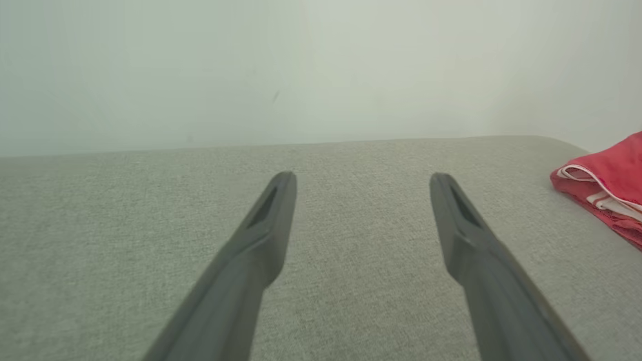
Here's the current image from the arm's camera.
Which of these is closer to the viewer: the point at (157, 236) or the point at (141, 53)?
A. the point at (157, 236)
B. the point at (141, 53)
A

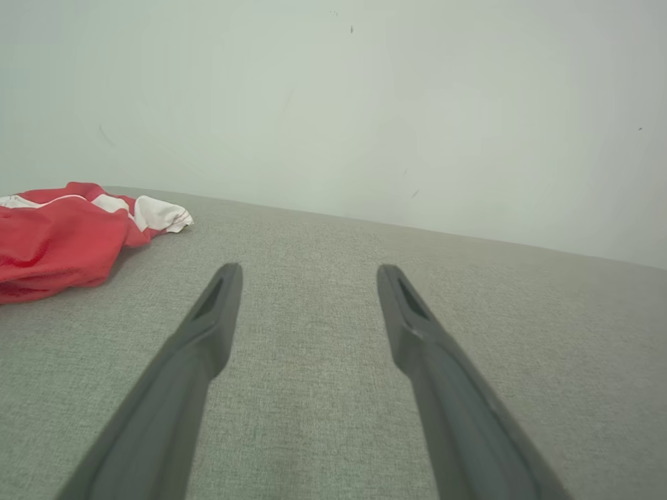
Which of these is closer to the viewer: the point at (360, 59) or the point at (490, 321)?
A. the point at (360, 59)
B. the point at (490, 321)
B

